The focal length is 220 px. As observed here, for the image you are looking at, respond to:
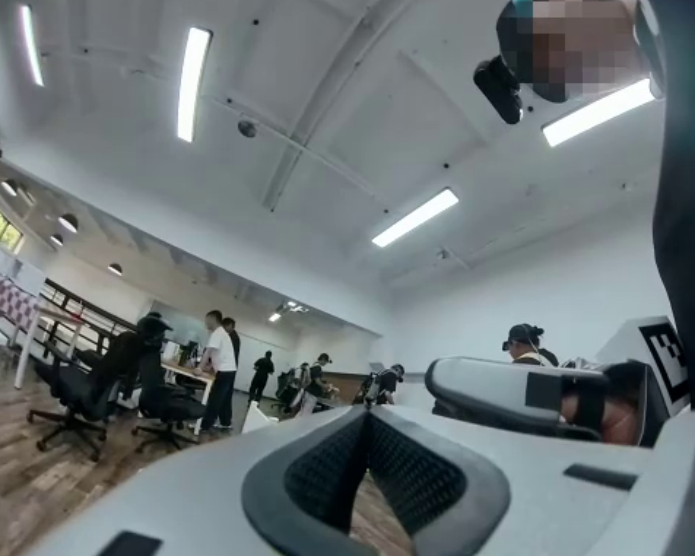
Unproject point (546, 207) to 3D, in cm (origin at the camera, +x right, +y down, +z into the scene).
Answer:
(235.9, -92.0, 203.4)

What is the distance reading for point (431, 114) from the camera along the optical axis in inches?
72.22

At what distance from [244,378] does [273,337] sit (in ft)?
4.756

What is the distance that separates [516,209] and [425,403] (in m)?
2.933

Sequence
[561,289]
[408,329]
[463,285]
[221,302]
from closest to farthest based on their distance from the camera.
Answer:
[561,289]
[463,285]
[408,329]
[221,302]

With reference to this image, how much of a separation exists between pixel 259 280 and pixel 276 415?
144.38 inches

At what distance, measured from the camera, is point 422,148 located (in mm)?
2153

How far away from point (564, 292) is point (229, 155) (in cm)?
466.2

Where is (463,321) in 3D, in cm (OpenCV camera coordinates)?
(163.9, 60.0, 282.5)

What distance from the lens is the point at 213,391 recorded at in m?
2.459

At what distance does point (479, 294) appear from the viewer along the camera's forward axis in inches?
109.83

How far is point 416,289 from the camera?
3.863m

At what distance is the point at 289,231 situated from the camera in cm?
355.0

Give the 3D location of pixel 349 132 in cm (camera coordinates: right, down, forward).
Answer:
(0.0, -160.8, 223.7)

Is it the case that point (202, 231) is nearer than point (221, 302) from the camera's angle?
Yes

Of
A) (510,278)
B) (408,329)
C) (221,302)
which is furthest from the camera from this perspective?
(221,302)

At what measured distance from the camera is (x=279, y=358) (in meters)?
6.204

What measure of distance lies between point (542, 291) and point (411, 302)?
2152 millimetres

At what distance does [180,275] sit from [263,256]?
4295 mm

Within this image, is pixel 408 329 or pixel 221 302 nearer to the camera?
pixel 408 329

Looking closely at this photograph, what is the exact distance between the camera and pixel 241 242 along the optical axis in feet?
10.138

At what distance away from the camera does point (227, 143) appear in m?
2.702

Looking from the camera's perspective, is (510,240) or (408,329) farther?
(408,329)
